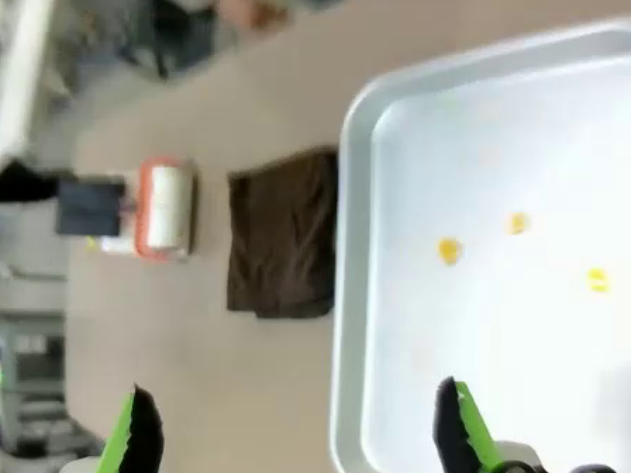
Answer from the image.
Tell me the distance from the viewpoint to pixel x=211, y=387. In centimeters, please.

The camera is 59.3 centimeters from pixel x=211, y=387.

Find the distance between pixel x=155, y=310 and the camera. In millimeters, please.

Pixel x=155, y=310 sits about 700 millimeters away.

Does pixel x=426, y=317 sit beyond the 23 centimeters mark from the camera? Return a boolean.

true

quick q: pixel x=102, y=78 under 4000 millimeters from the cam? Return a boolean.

true

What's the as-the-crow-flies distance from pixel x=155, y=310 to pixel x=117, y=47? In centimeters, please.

My estimate is 186.0 centimeters.

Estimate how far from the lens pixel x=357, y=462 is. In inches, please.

Pixel x=357, y=462 sits about 16.2 inches away.

